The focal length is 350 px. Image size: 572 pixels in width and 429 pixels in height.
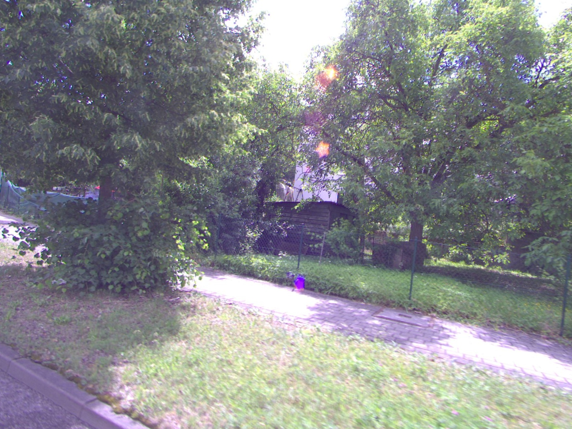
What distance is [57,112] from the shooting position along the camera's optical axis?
4.70 metres

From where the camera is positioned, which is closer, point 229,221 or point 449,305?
point 449,305

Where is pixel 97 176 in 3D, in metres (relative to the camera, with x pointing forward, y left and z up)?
(5.38, 2.81, 0.54)

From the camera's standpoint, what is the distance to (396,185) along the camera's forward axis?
9.62 m

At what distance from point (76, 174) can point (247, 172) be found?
6490 mm

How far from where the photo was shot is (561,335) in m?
5.43

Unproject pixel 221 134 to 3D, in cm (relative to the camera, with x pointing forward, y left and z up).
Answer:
(501, 90, 107)

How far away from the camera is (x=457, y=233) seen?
30.2 ft

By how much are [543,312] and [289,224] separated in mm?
10526

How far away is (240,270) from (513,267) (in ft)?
52.6

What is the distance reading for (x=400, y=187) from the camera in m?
9.71

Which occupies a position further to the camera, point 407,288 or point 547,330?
point 407,288

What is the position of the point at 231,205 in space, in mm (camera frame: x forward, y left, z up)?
(11167, 1712, 259)

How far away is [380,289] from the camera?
6.74 m

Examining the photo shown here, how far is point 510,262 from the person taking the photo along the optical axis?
16.5 m

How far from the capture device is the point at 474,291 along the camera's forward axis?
8112 millimetres

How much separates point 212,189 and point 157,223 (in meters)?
4.47

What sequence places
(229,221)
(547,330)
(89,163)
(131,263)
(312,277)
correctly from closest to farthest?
(89,163) < (131,263) < (547,330) < (312,277) < (229,221)

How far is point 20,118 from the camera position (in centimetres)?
423

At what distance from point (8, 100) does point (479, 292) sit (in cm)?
928

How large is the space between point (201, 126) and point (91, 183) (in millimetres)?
2160

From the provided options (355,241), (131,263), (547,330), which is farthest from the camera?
(355,241)

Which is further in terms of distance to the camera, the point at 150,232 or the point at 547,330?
the point at 547,330
